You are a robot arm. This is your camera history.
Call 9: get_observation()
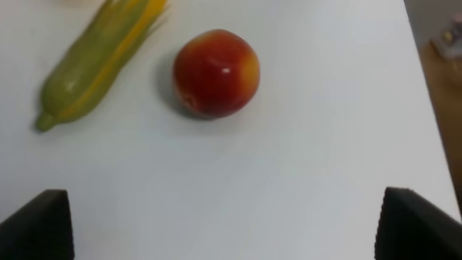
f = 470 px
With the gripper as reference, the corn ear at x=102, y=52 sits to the left.
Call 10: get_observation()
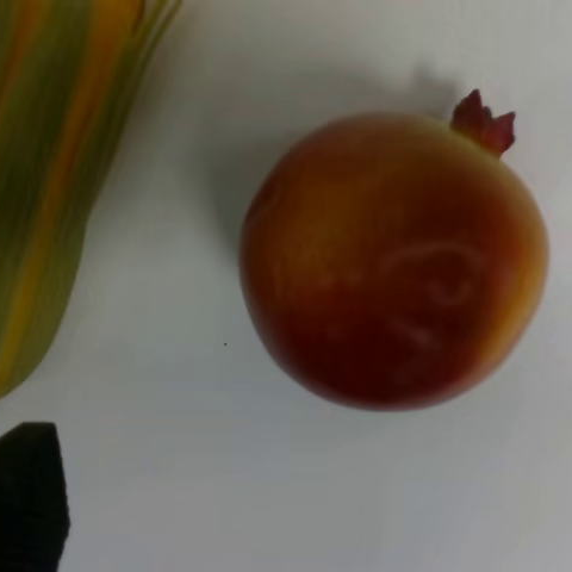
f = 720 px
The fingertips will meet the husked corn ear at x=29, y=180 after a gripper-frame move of 8.0 centimetres to the left, 2.5 centimetres up and 9.4 centimetres forward.
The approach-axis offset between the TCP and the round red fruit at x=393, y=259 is 4.5 centimetres.
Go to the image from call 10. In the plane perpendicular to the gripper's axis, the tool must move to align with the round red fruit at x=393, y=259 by 1.3 centimetres to the right and 2.0 centimetres up.
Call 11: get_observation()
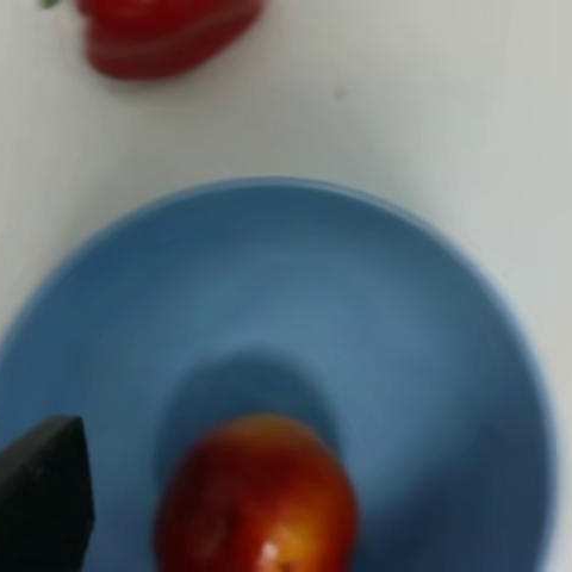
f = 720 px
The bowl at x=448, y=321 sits 16.7 centimetres from the gripper's fingertips.
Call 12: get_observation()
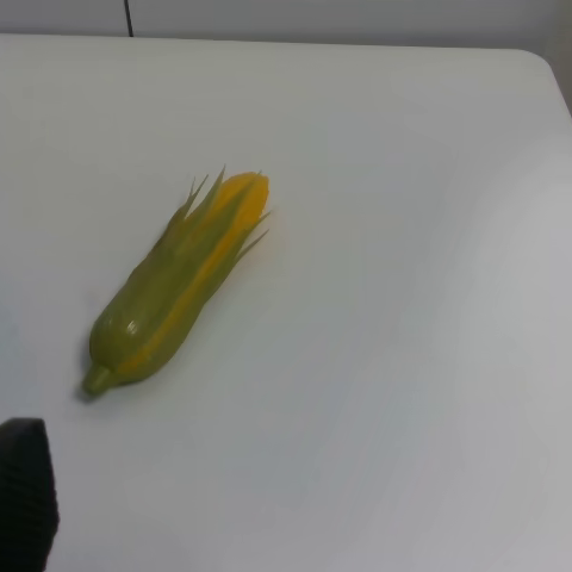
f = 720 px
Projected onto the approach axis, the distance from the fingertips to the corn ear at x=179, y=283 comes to 31.9 centimetres.
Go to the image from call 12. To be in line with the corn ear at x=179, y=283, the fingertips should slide 8.6 centimetres to the left.
